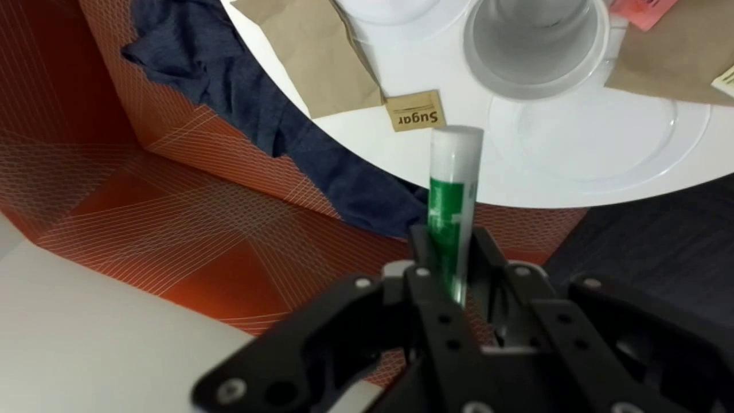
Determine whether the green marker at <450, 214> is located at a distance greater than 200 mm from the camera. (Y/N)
N
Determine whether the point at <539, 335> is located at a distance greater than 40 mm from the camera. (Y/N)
Y
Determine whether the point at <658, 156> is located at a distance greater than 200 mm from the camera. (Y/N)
Y
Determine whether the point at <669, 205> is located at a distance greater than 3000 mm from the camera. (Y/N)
N
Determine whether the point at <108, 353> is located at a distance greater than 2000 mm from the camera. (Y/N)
N
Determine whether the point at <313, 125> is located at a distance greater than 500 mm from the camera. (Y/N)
Y
